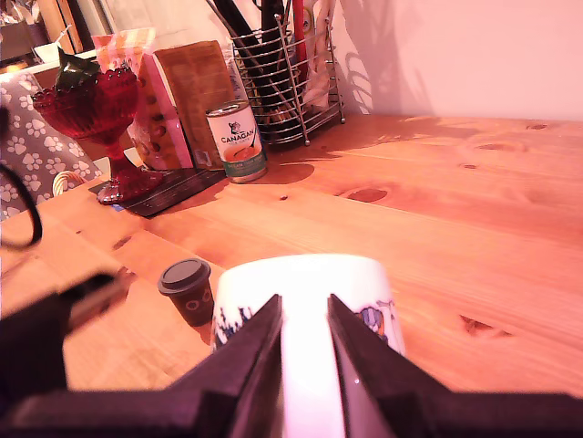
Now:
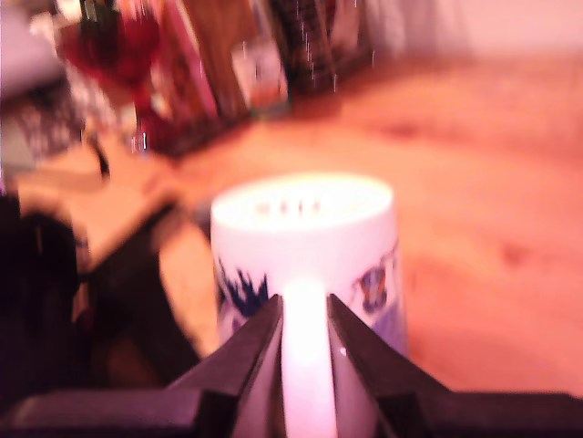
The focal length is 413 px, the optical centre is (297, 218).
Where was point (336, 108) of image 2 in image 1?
[307, 172]
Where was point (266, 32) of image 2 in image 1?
[242, 93]
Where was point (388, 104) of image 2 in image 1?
[356, 166]
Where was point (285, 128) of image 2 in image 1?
[258, 186]
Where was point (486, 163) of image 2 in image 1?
[446, 232]
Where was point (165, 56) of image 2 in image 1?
[142, 111]
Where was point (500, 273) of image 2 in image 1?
[460, 346]
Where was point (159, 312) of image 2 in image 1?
moved
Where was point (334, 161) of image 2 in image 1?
[305, 223]
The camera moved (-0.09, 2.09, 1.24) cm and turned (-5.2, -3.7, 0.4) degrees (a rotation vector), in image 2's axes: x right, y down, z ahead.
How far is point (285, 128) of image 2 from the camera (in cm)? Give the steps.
Match in image 1: (258, 186)
Lens distortion: small
Corrected for the turn = (258, 186) rotated by (5.2, 3.7, -0.4) degrees = (284, 148)
Shift in y = 148 - 128 = 20 px
Pixels from centre = 148 - 218 = -70 px
Depth = (focal length * move down - pixels from centre * move ahead) / shift = (413 * 2.09 - (-70) * 1.24) / 20 = (863.17 - (-86.8)) / 20 = 949.97 / 20 = 47.5 cm
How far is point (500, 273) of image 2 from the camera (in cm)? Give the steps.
Match in image 1: (460, 346)
Lens distortion: small
Corrected for the turn = (460, 346) rotated by (5.2, 3.7, -0.4) degrees = (488, 308)
Shift in y = 308 - 273 = 35 px
Pixels from centre = 308 - 218 = 90 px
Depth = (focal length * move down - pixels from centre * move ahead) / shift = (413 * 2.09 - 90 * 1.24) / 35 = (863.17 - 111.6) / 35 = 751.57 / 35 = 21.5 cm
